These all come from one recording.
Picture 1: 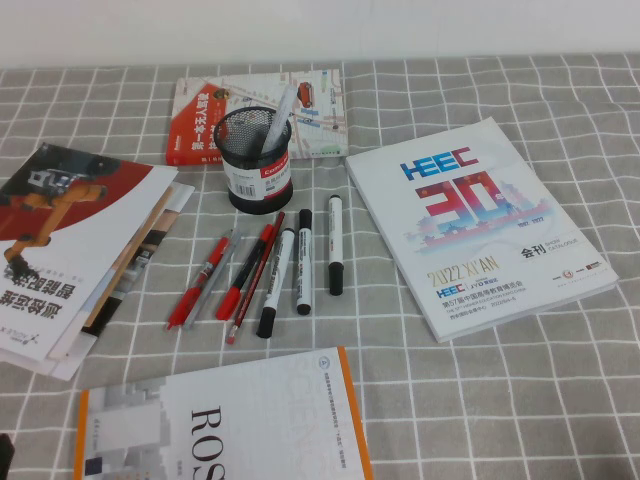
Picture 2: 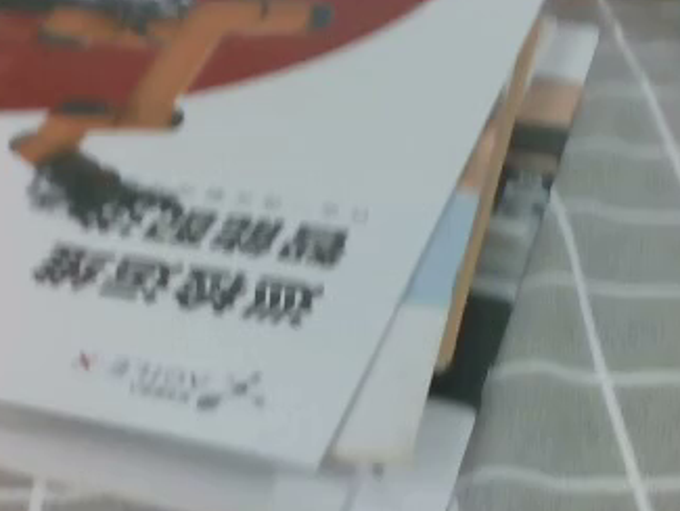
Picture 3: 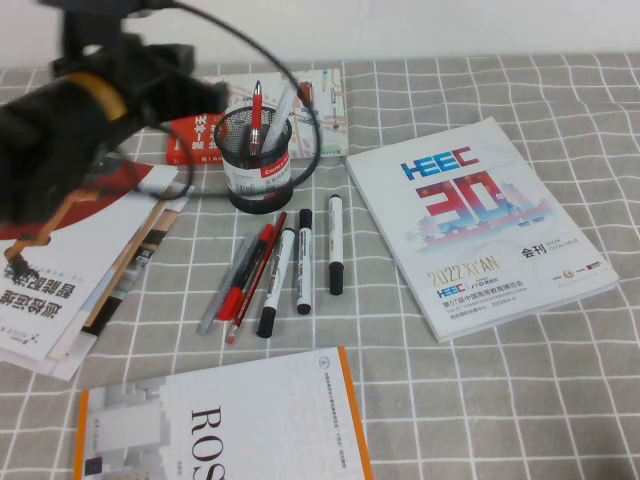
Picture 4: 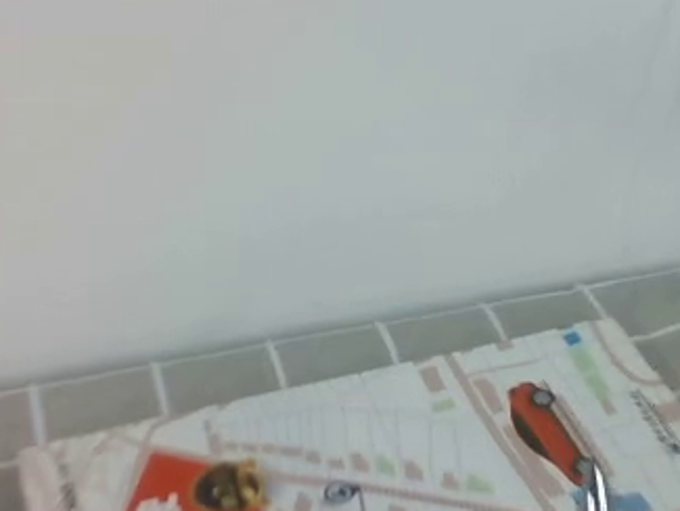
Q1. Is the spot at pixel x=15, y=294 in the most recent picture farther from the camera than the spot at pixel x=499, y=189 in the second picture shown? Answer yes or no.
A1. Yes

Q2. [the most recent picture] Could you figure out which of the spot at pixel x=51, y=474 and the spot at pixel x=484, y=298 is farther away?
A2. spot at pixel x=484, y=298

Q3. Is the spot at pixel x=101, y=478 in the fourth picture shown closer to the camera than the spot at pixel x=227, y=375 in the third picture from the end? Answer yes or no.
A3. No

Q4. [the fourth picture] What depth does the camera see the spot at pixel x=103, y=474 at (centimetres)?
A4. 45.7

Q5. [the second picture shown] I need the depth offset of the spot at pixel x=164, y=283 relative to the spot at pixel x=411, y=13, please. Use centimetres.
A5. -14.2

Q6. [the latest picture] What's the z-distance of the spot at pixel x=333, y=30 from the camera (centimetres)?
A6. 46.1

